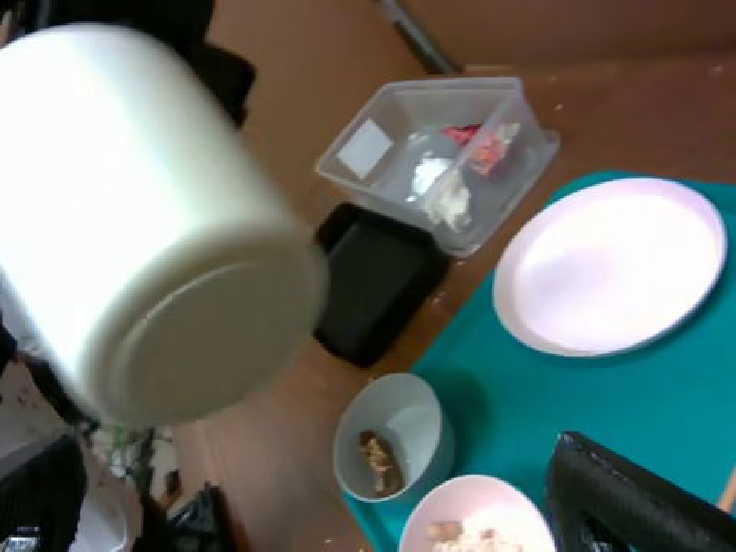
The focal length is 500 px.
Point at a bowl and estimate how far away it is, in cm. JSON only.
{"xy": [396, 408], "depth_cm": 49.8}
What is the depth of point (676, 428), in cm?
33.3
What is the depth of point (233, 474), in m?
0.64
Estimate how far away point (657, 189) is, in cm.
42.7
